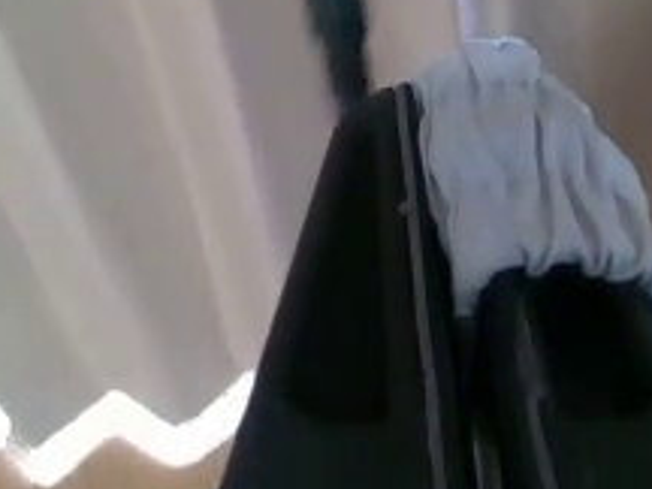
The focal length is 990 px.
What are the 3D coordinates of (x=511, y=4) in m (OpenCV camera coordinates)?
(0.160, -0.207, 0.822)

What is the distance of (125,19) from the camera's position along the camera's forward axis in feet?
2.657

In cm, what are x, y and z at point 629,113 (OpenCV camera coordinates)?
(29.5, -12.8, 93.4)

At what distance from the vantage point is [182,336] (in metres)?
1.162

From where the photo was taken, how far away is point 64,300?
109.4 cm

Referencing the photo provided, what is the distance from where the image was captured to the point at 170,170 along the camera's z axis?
95.5 centimetres

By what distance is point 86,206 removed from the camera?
98.3 cm

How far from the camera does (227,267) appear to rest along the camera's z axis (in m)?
1.061

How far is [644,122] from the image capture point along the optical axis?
0.945 m

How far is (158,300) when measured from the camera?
1.109m

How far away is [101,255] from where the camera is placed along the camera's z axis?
1.040 meters

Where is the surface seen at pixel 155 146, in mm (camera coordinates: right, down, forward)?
(-160, -94, 927)
